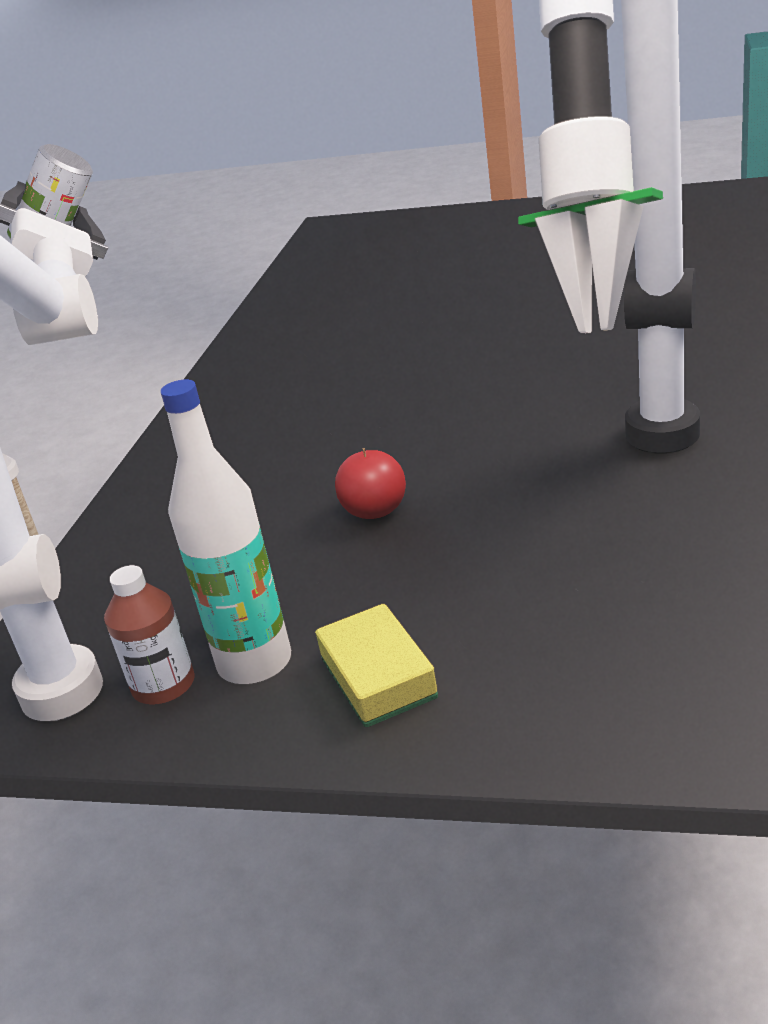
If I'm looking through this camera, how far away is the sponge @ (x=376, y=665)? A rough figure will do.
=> 39 inches
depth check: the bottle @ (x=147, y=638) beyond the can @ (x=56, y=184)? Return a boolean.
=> false
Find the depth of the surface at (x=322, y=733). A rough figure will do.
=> 38 inches
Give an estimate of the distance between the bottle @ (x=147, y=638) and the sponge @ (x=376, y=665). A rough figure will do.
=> 8 inches
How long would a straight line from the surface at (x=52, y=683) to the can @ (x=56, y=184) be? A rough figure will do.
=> 24 inches
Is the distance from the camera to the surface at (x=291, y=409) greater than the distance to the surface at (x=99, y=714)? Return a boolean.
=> true
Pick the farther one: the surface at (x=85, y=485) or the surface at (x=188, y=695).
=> the surface at (x=85, y=485)
